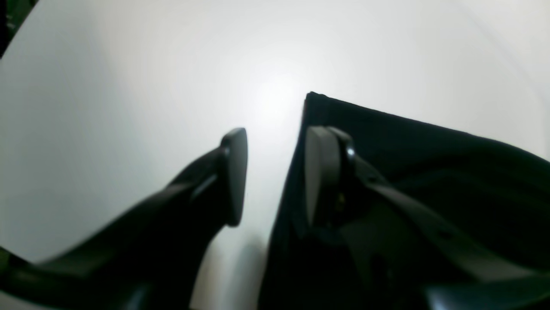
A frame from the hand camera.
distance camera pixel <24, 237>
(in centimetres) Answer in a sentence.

Relative to the camera, pixel <24, 237> sits at a depth of 17.0 centimetres.

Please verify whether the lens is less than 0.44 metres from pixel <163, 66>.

yes

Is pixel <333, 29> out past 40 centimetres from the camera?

no

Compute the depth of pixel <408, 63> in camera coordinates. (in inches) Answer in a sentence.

The z-distance from the camera to pixel <408, 63> is 10.6 inches.

